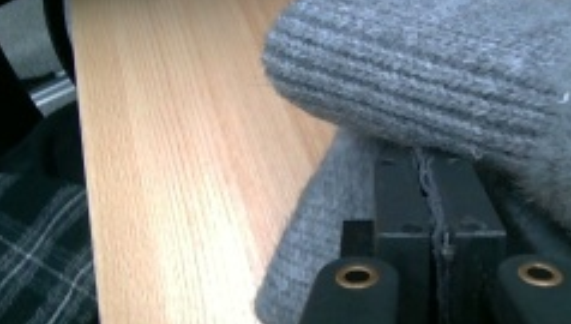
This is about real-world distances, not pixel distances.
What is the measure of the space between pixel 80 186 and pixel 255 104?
0.141 metres

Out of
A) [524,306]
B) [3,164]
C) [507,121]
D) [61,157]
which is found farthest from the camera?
[3,164]

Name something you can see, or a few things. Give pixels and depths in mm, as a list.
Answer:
- cuff [406, 66]: 108 mm

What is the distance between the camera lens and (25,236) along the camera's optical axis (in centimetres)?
29.6

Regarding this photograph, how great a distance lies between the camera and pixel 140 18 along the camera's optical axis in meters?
0.271

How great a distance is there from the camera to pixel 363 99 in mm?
102

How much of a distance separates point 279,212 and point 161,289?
0.147 ft

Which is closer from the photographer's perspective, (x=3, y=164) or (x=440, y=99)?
(x=440, y=99)

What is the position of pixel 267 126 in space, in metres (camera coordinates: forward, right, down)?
(0.204, -0.006, -0.014)

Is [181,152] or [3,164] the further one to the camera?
[3,164]

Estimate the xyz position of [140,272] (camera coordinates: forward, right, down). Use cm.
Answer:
(18.6, -4.7, 3.7)

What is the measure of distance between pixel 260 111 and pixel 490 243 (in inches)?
5.81

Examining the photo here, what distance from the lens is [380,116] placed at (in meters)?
0.101

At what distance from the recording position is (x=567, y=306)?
0.057 m

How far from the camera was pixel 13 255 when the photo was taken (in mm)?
291

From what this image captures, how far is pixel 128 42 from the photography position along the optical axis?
0.263 meters

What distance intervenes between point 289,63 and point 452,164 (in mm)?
45

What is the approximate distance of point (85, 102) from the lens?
0.247 meters
